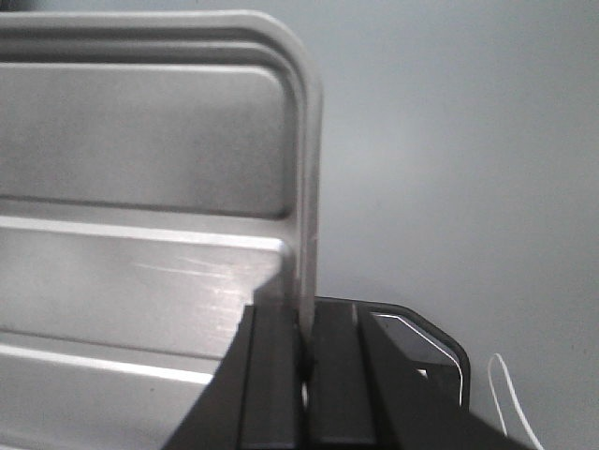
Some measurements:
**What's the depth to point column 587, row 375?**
928 millimetres.

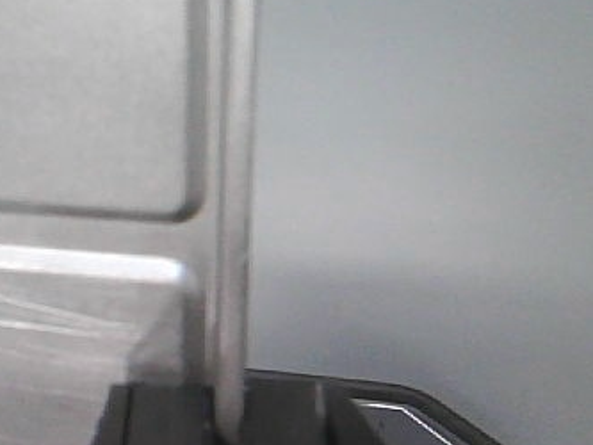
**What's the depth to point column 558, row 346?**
968 millimetres.

